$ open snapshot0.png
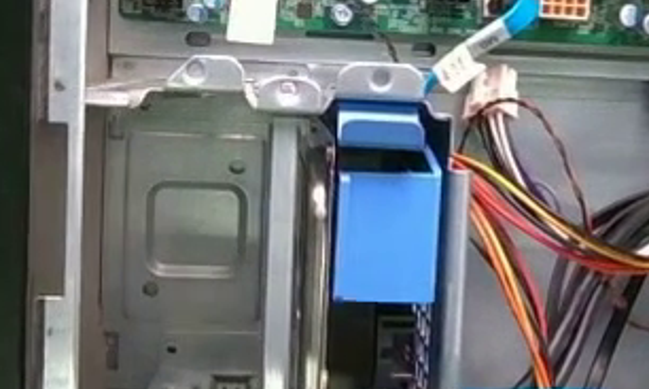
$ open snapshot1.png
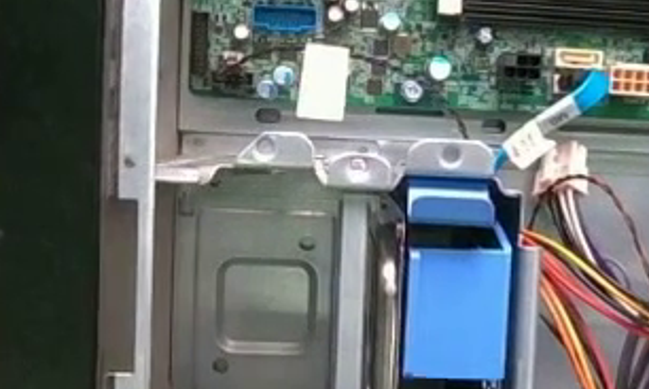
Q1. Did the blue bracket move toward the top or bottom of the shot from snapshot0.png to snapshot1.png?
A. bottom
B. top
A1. A. bottom

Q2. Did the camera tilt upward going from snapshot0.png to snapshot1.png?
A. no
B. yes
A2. B. yes

